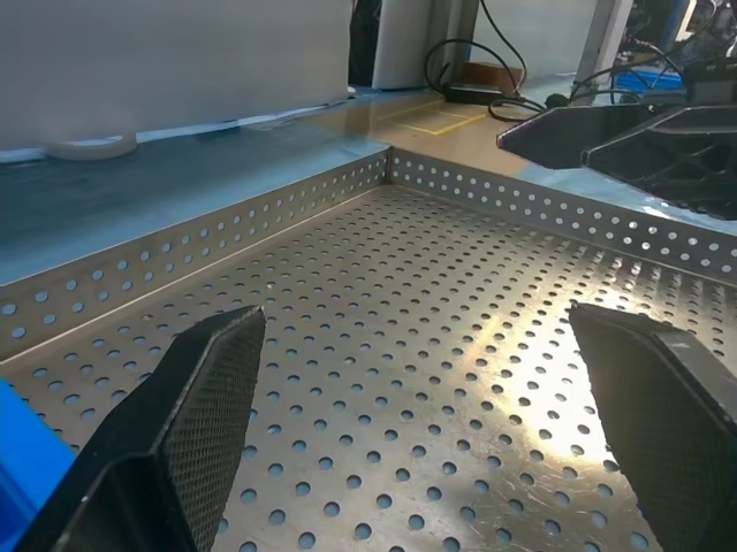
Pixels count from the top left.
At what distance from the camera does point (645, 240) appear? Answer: 38.1 cm
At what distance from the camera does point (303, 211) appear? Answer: 38.8 cm
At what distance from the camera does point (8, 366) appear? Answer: 22.2 cm
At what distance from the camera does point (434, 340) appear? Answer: 27.1 cm
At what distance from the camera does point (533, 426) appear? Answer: 21.9 cm
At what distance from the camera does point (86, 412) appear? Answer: 20.5 cm
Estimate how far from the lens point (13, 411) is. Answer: 13.2 cm
